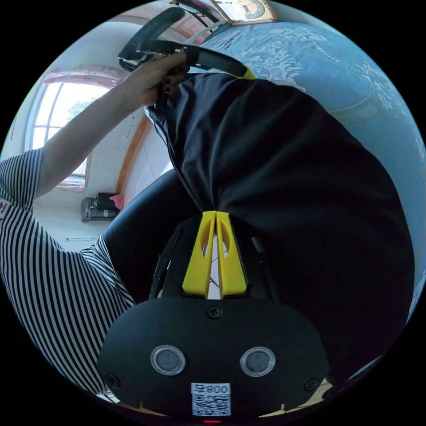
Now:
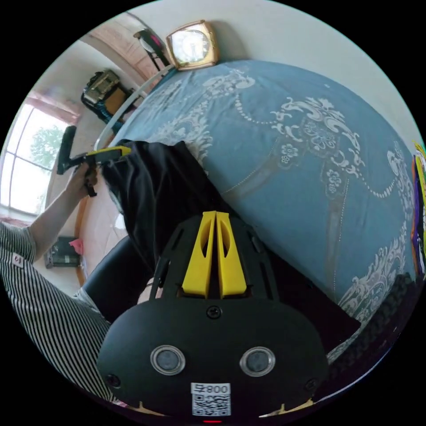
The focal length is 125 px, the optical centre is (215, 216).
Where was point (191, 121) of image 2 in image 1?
[266, 51]
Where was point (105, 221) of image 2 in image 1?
[148, 175]
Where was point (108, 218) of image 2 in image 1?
[151, 172]
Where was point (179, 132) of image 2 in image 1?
[252, 59]
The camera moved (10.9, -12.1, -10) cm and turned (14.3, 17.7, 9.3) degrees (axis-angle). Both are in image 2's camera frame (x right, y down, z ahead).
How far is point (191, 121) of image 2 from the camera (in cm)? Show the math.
In image 1: (266, 51)
Lens distortion: too large to triangulate
Depth ≈ 40.8 cm
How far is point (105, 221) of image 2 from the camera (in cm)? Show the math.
In image 1: (148, 175)
Lens distortion: too large to triangulate
Depth ≈ 177.7 cm
